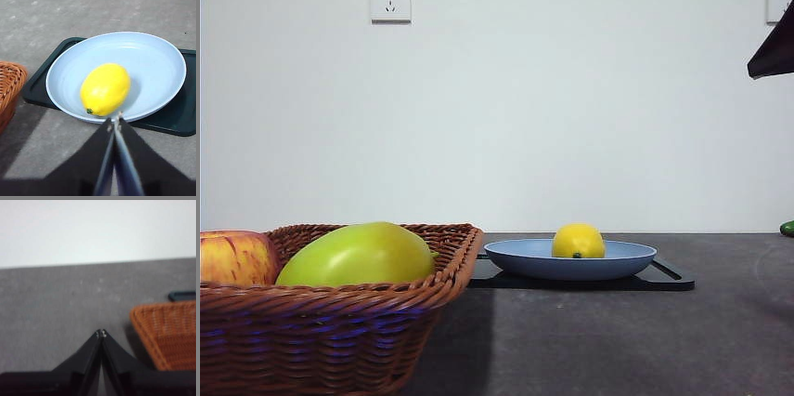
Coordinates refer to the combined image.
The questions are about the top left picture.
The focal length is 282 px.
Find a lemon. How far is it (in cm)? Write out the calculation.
Location: (105, 88)
Edges: (85, 108), (124, 69)
Apparent size = √((124 - 85)² + (108 - 69)²) = 55 px
Actual size ≈ 7.2 cm
Depth = focal length × actual size / apparent size = 282 × 7.2 / 55 = 36.9 cm
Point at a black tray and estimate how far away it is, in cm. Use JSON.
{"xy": [191, 102], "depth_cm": 37.1}
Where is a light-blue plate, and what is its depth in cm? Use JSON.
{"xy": [154, 61], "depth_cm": 43.2}
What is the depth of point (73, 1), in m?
0.660
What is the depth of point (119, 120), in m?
0.124
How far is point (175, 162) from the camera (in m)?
0.316
